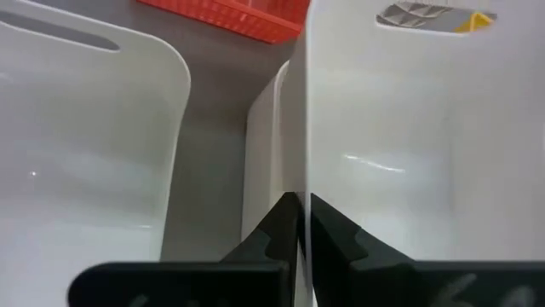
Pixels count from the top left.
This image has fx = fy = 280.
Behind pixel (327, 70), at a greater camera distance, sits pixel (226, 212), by 7.5 centimeters.
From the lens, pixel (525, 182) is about 16.7 centimeters away.
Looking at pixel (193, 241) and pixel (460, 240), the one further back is pixel (193, 241).
